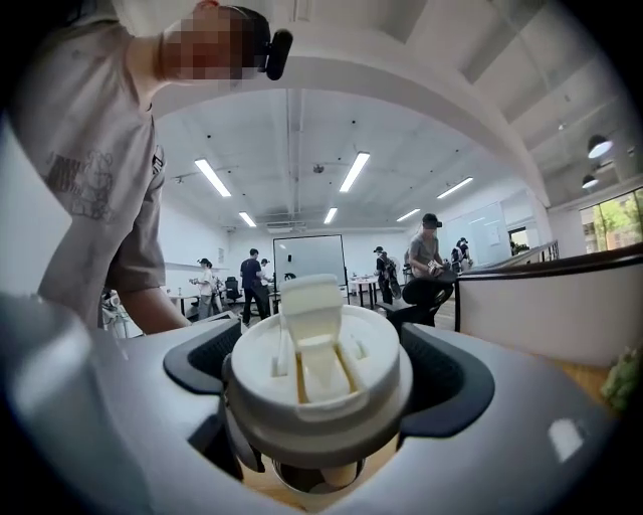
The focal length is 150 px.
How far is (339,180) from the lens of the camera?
4219 millimetres

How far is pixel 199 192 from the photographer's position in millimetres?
3267

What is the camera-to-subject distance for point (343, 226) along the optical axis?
5.991 meters

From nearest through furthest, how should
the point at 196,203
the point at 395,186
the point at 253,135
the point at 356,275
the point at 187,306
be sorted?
1. the point at 253,135
2. the point at 187,306
3. the point at 196,203
4. the point at 395,186
5. the point at 356,275

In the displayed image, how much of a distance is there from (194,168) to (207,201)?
140.7cm

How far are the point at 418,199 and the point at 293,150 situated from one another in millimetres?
5417

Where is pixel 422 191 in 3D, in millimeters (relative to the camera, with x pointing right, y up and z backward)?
(3906, 2348, -4984)

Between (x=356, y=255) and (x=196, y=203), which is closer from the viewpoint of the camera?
(x=196, y=203)

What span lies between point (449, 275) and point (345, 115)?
3.056 m

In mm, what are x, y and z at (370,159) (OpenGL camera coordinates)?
(1253, 2375, -3419)

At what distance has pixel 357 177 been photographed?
4.085 metres

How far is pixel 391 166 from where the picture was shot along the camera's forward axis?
369.0cm

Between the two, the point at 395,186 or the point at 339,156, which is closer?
the point at 339,156

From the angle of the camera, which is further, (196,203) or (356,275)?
(356,275)

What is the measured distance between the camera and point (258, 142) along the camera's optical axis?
2.420 metres

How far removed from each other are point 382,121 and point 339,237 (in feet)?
8.219

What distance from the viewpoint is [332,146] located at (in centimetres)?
295.4

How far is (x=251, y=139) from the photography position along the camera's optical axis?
2.312 m

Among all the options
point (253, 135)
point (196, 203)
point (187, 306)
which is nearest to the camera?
point (253, 135)

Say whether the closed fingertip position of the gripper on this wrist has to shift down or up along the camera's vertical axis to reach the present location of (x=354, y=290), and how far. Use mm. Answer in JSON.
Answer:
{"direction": "down", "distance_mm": 1464}

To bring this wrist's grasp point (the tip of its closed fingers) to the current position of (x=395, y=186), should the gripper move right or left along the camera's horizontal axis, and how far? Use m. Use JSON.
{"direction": "right", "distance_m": 2.576}

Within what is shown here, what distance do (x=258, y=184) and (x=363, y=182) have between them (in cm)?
307.8

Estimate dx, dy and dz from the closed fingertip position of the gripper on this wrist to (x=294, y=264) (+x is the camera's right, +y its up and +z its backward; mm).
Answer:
(-442, -144, -2463)

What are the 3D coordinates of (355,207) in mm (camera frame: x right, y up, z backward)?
(1409, 1855, -6050)

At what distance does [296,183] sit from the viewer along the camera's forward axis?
395.7 centimetres

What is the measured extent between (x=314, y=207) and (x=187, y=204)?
4.283 meters

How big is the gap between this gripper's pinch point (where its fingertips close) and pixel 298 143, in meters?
3.296
